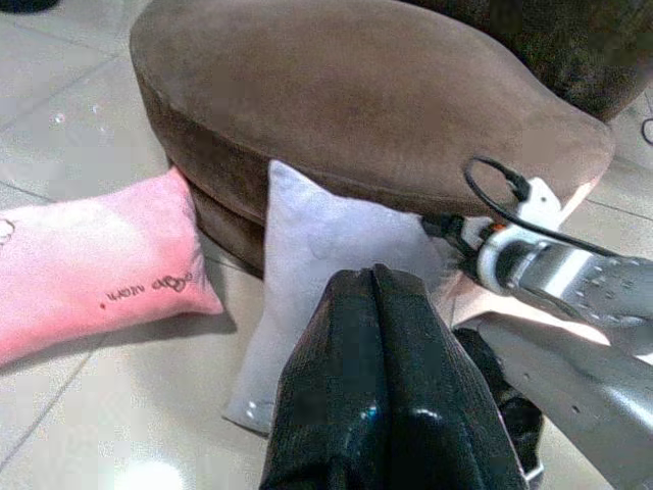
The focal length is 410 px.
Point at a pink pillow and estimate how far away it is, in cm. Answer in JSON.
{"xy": [114, 260], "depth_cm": 59.8}
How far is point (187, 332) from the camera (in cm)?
67.8
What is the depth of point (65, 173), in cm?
86.9
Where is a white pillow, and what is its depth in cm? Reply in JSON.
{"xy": [320, 234], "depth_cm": 44.4}
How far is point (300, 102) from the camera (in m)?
0.496
